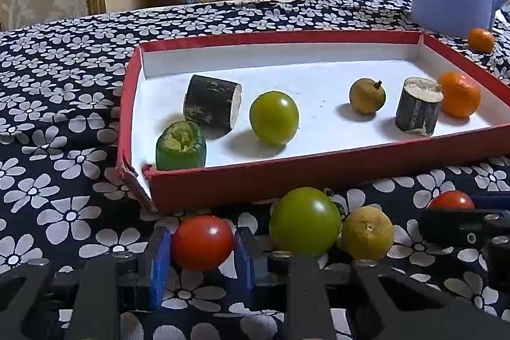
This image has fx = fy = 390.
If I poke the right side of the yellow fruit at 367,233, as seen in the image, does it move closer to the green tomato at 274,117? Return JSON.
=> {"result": "yes"}
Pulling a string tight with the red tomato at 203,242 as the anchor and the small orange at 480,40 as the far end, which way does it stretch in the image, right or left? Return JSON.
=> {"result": "right"}
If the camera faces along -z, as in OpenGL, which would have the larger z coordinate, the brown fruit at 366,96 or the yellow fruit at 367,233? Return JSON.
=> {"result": "the yellow fruit"}
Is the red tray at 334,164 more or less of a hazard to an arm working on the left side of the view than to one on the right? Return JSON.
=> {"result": "less"}
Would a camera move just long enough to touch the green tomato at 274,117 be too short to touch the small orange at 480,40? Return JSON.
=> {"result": "yes"}
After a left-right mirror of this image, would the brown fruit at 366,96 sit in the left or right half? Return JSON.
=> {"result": "left"}
